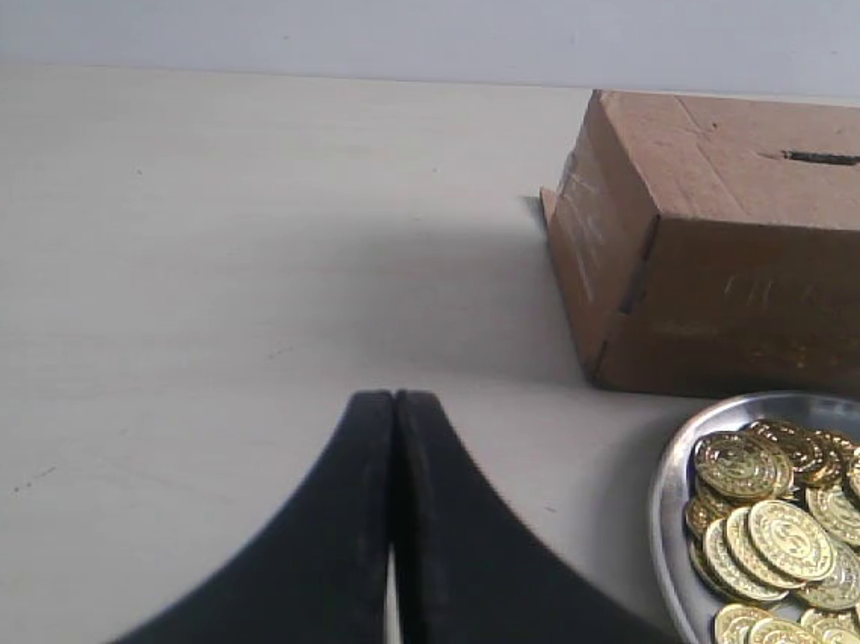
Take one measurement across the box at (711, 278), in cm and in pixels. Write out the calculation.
Physical span ≈ 16.1 cm
Edge pixels: (711, 99), (711, 395)
Span in pixels = 395 − 99 = 296 px
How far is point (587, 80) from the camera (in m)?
0.692
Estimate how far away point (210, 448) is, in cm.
32.3
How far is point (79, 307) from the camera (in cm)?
39.0
